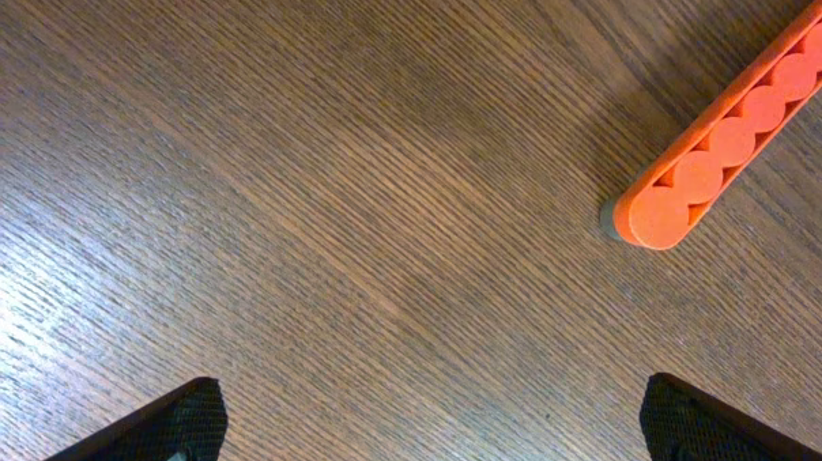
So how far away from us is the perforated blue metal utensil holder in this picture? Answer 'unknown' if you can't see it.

unknown

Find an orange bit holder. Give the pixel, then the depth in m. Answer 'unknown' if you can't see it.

<736, 127>, 0.125 meters

